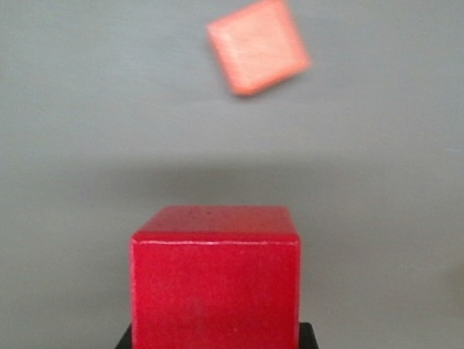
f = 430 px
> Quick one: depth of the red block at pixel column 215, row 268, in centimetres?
About 12.6 cm.
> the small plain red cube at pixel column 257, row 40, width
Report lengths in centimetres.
About 5.6 cm.
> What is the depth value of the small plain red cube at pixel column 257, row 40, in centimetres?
About 27.8 cm.
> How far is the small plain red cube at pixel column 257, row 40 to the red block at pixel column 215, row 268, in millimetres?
About 194 mm.
